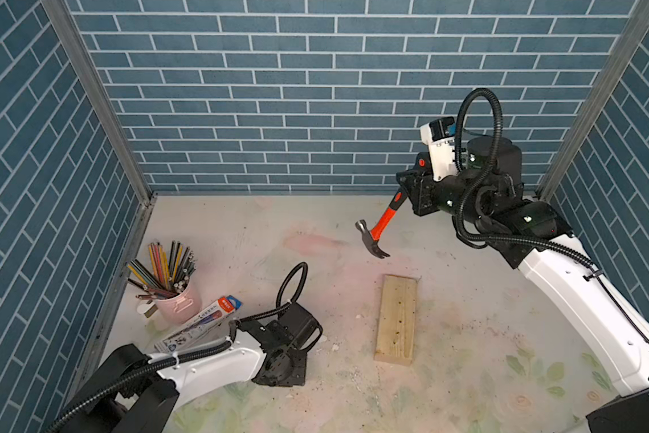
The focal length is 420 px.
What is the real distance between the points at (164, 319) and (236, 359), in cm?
46.6
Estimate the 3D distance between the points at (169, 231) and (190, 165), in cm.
19.8
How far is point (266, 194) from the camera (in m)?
1.262
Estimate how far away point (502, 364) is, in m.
0.913
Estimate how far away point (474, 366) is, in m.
0.912
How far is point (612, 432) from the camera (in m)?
0.464
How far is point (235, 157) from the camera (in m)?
1.166
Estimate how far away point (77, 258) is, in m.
0.938
